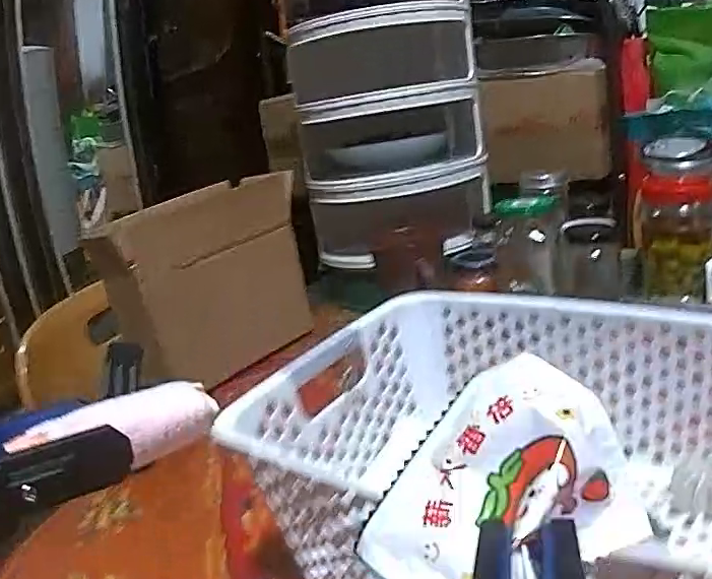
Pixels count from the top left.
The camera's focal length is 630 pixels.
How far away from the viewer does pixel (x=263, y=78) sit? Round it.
Maybe 140 cm.

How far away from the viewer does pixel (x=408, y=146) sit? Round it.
Maybe 77 cm.

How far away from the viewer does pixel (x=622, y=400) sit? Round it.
Maybe 39 cm.

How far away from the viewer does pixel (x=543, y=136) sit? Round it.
Maybe 107 cm.

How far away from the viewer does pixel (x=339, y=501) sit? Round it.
Maybe 28 cm.

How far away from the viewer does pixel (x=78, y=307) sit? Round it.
Maybe 82 cm.

